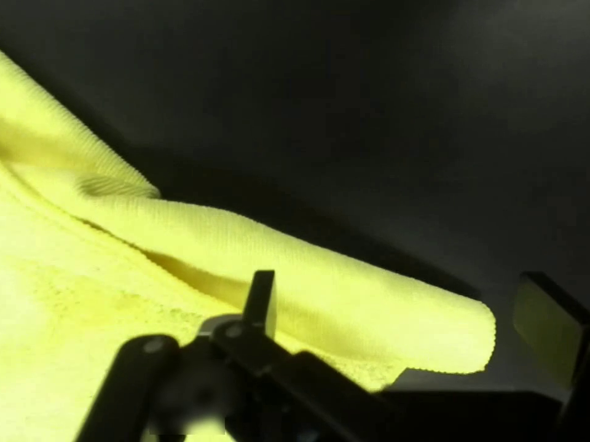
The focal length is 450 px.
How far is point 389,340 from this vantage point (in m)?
0.221

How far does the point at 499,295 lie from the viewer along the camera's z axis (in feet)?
0.779

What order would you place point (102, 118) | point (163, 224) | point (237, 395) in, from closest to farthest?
point (237, 395)
point (163, 224)
point (102, 118)

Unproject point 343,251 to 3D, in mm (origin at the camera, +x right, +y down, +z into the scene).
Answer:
(26, 16, 234)

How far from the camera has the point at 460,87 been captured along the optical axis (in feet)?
0.697

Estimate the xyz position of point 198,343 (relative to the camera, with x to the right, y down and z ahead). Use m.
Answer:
(-0.025, 0.032, 0.119)

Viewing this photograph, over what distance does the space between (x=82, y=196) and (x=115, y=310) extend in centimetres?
6.9

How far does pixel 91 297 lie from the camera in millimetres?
235

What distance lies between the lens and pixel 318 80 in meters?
0.214

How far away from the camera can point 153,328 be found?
236 millimetres

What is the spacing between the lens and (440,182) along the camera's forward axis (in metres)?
0.223

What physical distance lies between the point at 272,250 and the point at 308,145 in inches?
2.17

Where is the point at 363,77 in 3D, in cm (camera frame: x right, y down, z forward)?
(3.3, -6.8, 21.3)

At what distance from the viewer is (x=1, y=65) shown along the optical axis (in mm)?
209

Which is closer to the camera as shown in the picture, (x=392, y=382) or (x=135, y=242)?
(x=135, y=242)

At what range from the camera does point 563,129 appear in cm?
21.6

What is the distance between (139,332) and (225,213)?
83mm

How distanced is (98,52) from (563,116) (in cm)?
22.3

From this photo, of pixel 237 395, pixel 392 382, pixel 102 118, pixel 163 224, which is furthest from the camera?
pixel 392 382

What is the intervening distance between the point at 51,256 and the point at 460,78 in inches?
8.19

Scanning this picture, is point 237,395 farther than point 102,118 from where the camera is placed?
No

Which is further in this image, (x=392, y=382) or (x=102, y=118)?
(x=392, y=382)

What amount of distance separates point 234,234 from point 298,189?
43 millimetres
